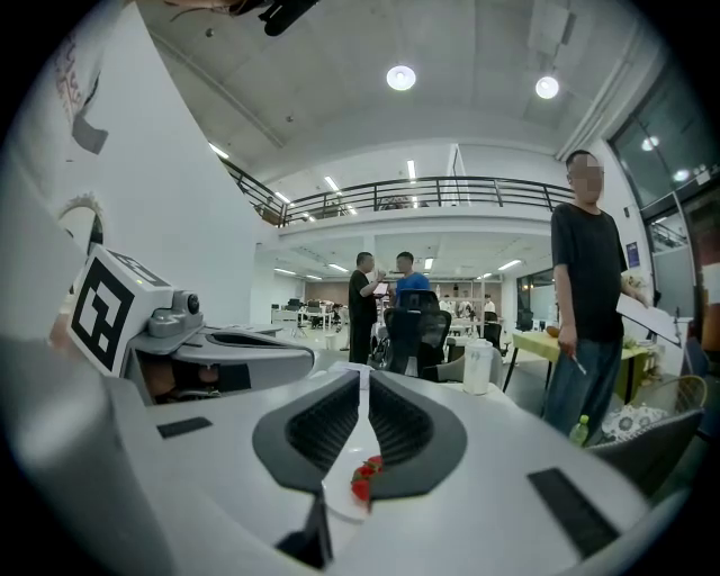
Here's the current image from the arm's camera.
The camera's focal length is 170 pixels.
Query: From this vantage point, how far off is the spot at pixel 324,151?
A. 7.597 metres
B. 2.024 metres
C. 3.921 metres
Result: C. 3.921 metres
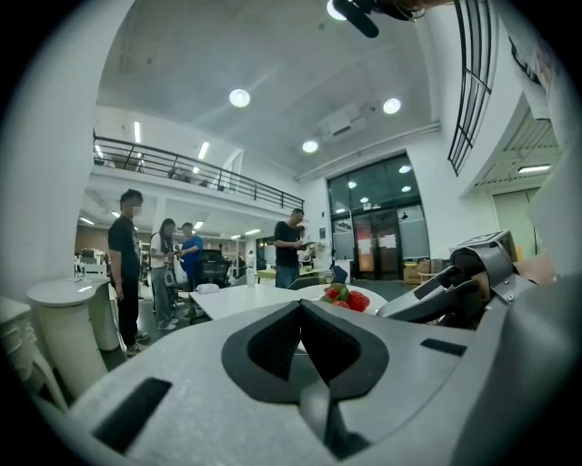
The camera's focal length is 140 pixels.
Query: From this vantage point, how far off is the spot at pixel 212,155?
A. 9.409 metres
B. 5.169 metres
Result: B. 5.169 metres
